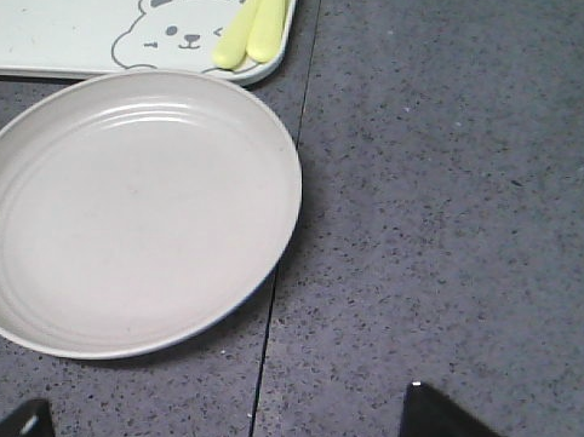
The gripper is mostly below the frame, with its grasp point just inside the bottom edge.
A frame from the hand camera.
Pick whichever of the plate near <122, 214> and the white tray near <76, 38> is closer to the fingertips. Reply in plain English.
Nearer: the plate

